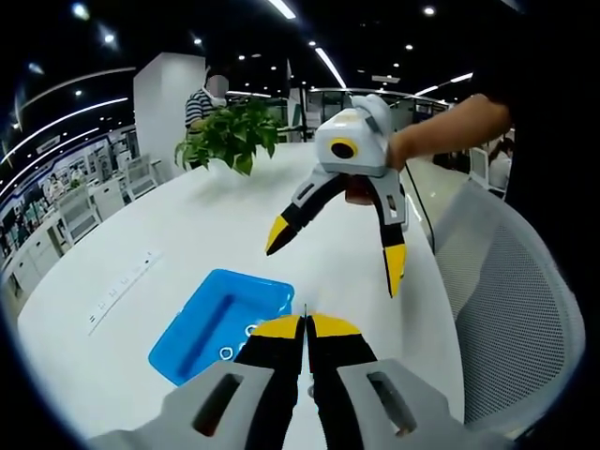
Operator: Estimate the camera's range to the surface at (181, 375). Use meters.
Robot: 0.151 m.
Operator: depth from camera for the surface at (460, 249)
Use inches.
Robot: 11.6 in.
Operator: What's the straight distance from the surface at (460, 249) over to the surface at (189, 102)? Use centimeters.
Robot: 170.4 cm.
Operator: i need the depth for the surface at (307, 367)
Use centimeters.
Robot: 18.4 cm.
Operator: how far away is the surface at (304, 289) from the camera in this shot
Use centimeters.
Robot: 29.2 cm.
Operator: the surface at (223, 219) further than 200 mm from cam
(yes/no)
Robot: Yes.
